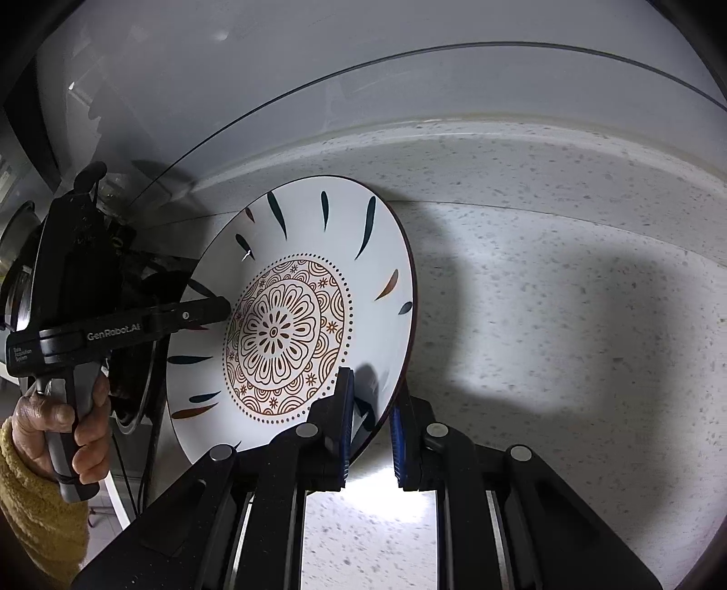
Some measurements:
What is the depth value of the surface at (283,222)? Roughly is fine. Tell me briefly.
From the viewpoint of this photo, the surface at (283,222) is 0.18 m away.
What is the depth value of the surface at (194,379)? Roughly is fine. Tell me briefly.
From the viewpoint of this photo, the surface at (194,379) is 0.17 m away.
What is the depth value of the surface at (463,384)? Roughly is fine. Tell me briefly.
From the viewpoint of this photo, the surface at (463,384) is 0.11 m away.
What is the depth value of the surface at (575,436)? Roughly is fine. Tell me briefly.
From the viewpoint of this photo, the surface at (575,436) is 0.08 m away.
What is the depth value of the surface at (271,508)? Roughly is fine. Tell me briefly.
From the viewpoint of this photo, the surface at (271,508) is 0.05 m away.
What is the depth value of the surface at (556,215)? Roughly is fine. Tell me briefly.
From the viewpoint of this photo, the surface at (556,215) is 0.12 m away.
